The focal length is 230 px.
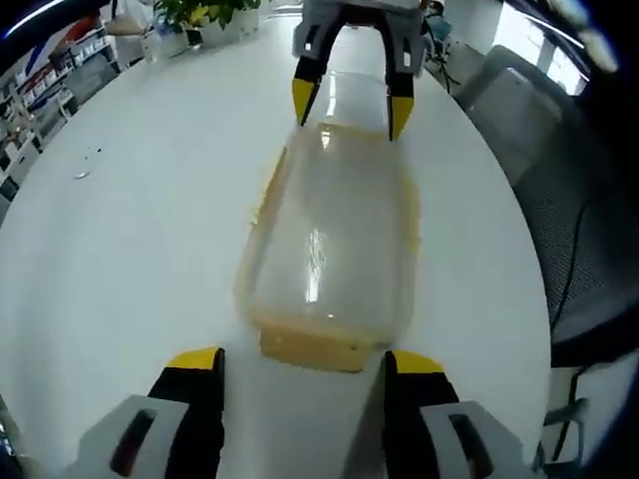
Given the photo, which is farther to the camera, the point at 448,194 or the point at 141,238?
the point at 448,194

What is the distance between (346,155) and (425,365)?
17.9cm

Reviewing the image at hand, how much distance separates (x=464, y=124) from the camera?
26.9cm

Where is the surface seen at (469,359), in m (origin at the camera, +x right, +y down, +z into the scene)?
(0.106, 0.082, 0.121)

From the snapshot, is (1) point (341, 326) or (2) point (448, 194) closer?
(1) point (341, 326)

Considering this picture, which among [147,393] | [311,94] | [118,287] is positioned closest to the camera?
[147,393]

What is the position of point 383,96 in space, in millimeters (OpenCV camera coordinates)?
(93, -203, 277)

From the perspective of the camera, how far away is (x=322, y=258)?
0.501 ft

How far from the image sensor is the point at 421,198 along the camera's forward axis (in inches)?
7.23

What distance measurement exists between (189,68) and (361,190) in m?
0.535

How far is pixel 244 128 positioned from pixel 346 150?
11.4 centimetres

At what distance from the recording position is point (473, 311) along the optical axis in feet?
0.451

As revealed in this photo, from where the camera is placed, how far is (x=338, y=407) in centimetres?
10.8

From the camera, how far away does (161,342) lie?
11.7 centimetres

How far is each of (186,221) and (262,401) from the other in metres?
0.143

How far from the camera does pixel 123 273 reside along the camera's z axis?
0.138m

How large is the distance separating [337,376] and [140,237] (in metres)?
0.186

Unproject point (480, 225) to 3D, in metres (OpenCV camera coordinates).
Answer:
(0.148, -0.013, 0.175)

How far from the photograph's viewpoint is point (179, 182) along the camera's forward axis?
0.184 metres

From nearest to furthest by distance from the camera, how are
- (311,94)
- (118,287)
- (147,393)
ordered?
1. (147,393)
2. (118,287)
3. (311,94)

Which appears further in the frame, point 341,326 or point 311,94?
point 311,94

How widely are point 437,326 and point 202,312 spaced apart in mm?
154

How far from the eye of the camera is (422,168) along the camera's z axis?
20.3 cm
